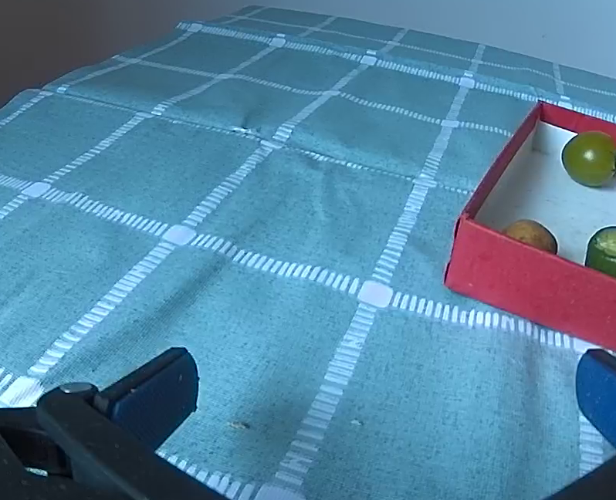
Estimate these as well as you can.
Input: What is the distance between the point at (374, 333) and the point at (0, 366), measured point to point?
[A] 43.7 cm
[B] 77.9 cm
[C] 13.7 cm
[D] 24.5 cm
Output: C
Input: From the camera's point of view, is the point at (262, 52) or the point at (410, 474) farther away?
[A] the point at (262, 52)
[B] the point at (410, 474)
Output: A
Input: From this vantage point, how far off is the point at (365, 263)?
[A] 11.5 cm
[B] 5.3 cm
[C] 2.5 cm
[D] 24.7 cm
Output: D
Input: Which is the more distant of the point at (327, 252) and the point at (61, 407)?
[A] the point at (61, 407)
[B] the point at (327, 252)
Output: B
Input: Distance from camera: which is greater, the point at (374, 333) or the point at (0, 366)?
[A] the point at (0, 366)
[B] the point at (374, 333)
Output: B
